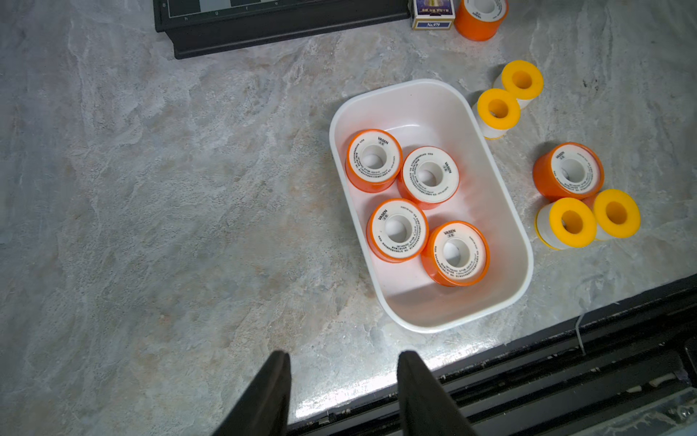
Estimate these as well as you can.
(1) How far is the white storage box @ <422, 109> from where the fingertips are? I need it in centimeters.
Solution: 30.0
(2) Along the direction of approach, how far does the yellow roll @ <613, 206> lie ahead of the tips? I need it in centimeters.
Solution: 21.5
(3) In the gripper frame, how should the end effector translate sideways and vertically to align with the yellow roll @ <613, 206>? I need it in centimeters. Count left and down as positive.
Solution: -33.5, 3.3
